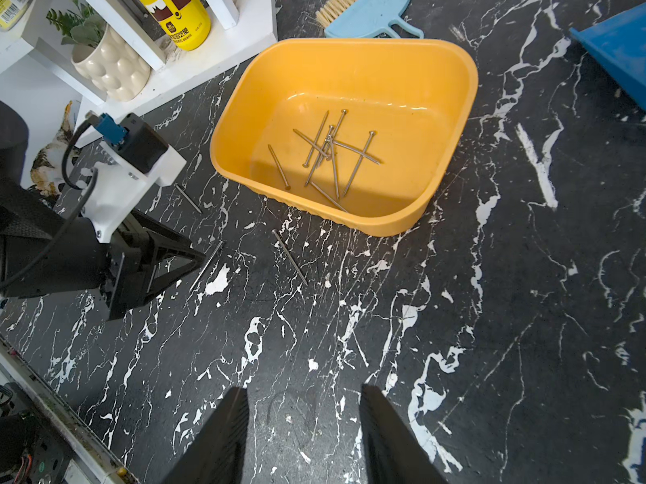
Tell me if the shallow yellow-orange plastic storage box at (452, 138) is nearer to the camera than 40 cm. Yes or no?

Yes

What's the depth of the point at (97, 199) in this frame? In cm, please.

In this image, the depth of the point at (97, 199) is roughly 21.0 cm.

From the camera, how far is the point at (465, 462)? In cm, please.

The point at (465, 462) is at a depth of 20.6 cm.

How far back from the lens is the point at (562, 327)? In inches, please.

The z-distance from the camera to the point at (562, 327) is 8.4 in.

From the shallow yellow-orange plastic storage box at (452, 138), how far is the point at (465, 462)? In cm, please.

As the crow flies, the shallow yellow-orange plastic storage box at (452, 138) to the point at (465, 462) is 22.4 cm.

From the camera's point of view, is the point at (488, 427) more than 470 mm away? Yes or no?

No

